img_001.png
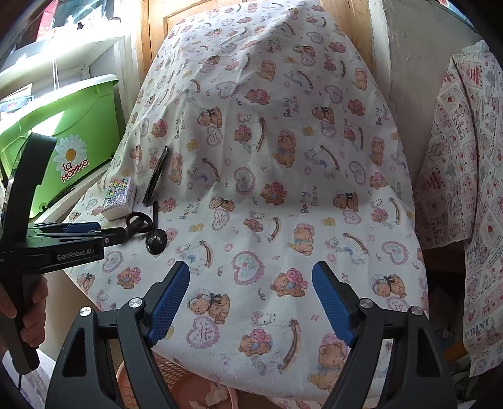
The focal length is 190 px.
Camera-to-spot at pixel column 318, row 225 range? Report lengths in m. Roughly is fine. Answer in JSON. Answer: {"result_m": 0.22}
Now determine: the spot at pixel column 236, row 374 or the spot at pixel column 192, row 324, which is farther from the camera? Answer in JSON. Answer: {"result": "spot at pixel column 192, row 324"}
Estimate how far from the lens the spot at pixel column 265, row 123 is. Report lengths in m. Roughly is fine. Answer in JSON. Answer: {"result_m": 0.22}
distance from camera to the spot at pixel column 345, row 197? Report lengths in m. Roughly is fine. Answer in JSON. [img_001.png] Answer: {"result_m": 0.24}
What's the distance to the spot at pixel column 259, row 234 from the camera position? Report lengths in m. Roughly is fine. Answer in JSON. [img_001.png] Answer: {"result_m": 0.21}
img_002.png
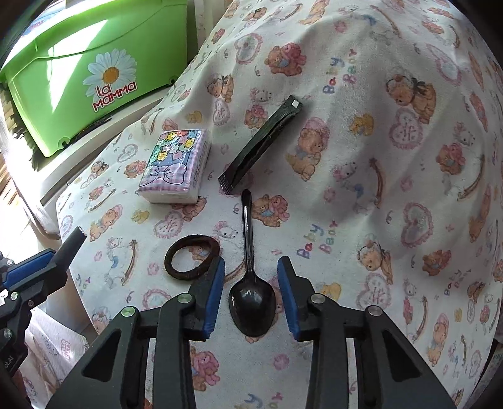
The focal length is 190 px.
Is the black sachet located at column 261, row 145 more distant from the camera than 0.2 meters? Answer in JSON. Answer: {"result": false}
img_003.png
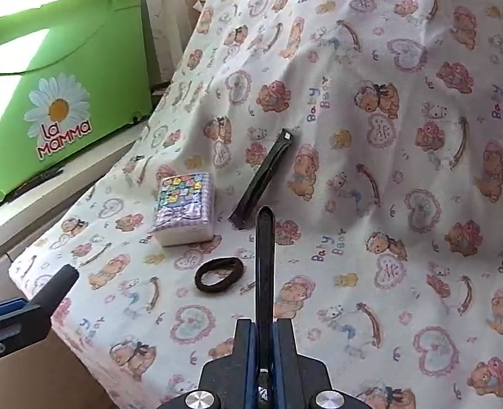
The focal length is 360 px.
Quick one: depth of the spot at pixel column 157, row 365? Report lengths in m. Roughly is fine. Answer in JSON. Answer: {"result_m": 0.22}
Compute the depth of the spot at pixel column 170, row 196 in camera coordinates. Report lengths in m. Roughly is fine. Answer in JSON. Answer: {"result_m": 0.34}
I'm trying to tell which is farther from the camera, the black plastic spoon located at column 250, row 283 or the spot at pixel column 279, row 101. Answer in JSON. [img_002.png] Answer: {"result": "spot at pixel column 279, row 101"}
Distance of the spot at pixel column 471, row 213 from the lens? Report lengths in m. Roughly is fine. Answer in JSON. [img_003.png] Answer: {"result_m": 0.25}
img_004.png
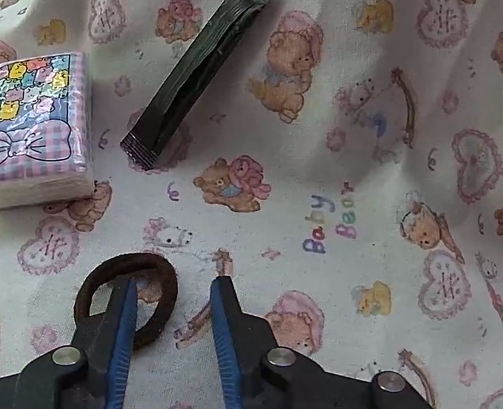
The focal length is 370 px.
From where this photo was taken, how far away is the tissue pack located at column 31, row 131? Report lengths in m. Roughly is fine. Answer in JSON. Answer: {"result_m": 0.13}
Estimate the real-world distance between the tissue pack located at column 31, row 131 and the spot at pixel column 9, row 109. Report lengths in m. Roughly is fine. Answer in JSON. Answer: {"result_m": 0.02}
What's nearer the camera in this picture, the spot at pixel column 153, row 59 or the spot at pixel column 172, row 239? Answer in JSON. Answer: {"result": "spot at pixel column 172, row 239"}
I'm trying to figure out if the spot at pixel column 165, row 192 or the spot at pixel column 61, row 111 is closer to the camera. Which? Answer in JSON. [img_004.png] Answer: {"result": "spot at pixel column 61, row 111"}
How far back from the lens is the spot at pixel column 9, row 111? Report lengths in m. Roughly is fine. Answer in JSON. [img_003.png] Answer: {"result_m": 0.40}
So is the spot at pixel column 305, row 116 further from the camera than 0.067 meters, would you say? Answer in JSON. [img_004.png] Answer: {"result": true}
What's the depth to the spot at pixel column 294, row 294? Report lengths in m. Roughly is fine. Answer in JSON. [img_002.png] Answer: {"result_m": 0.08}
